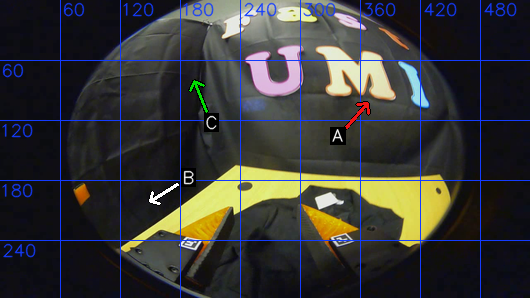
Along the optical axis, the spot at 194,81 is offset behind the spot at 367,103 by 22.3 cm.
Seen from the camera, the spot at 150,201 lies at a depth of 57.7 cm.
